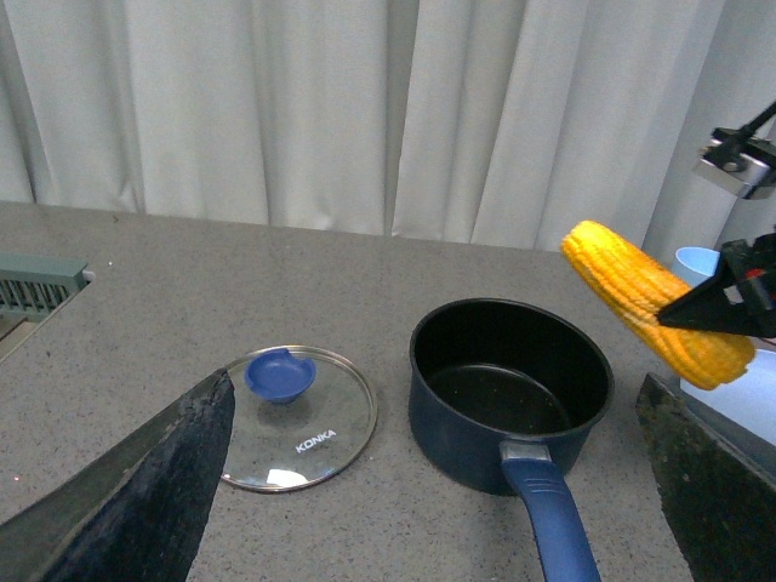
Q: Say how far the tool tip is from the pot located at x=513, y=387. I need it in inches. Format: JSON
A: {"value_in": 15.9}
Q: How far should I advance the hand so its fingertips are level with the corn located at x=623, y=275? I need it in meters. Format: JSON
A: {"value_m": 0.226}
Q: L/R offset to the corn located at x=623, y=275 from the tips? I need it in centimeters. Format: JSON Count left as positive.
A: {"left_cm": -15.8}
